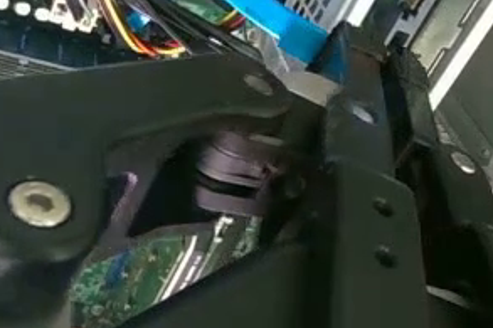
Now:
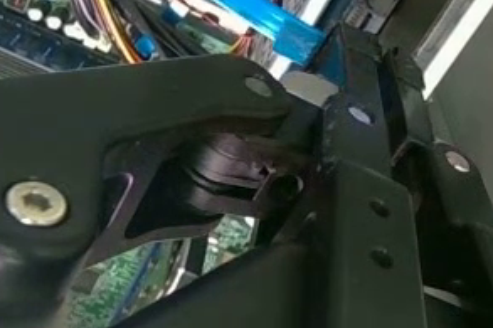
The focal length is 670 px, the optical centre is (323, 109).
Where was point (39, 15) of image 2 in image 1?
[6, 3]
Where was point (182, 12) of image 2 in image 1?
out of view
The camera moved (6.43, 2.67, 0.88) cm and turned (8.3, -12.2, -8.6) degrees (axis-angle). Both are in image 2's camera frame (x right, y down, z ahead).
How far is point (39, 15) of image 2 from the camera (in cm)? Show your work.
Same point in image 1: (6, 3)
Lens distortion: small
Without the rotation = (6, 3) rotated by (-8.3, 12.2, 8.6) degrees = (180, 73)
Parallax in x = 180 - 39 = 141 px
Pixels from centre = 180 - 323 = -143 px
Depth = (focal length * move right - pixels from centre * move ahead) / parallax = (670 * 6.43 - (-143) * 0.88) / 141 = (4308.1 - (-125.84)) / 141 = 4433.94 / 141 = 31.4 cm
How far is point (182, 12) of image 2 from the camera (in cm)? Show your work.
Same point in image 1: out of view, so can't triangulate
Estimated depth ≈ 28.2 cm
